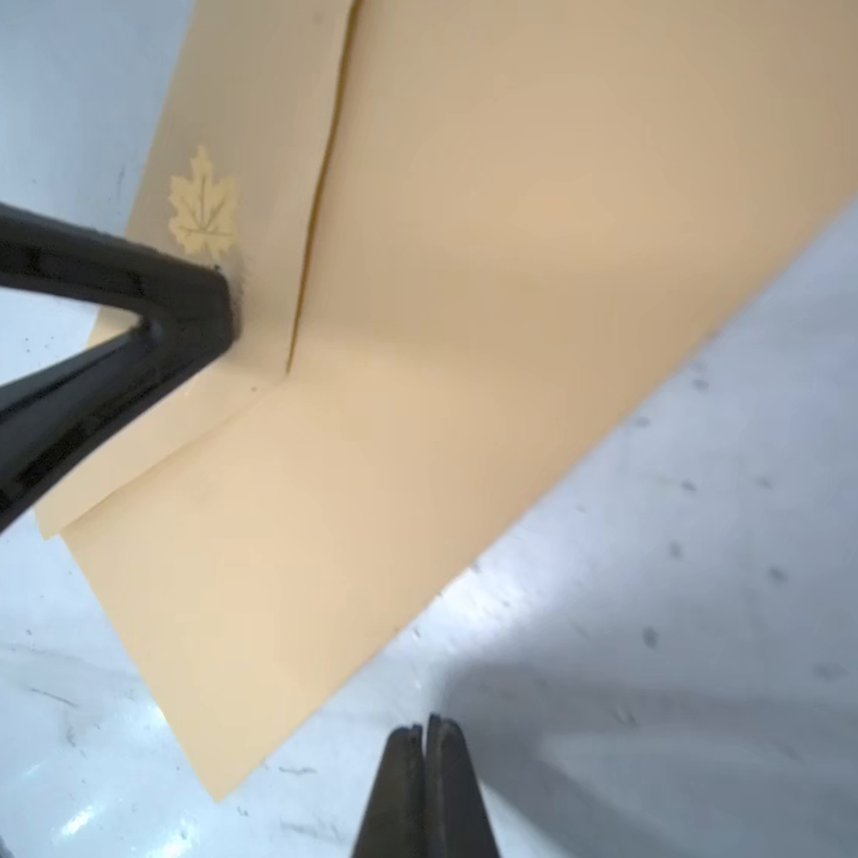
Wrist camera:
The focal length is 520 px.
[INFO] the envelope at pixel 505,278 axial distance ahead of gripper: 21 millimetres
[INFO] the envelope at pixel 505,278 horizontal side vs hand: Right
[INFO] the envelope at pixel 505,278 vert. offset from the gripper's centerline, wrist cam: Up: 75 millimetres
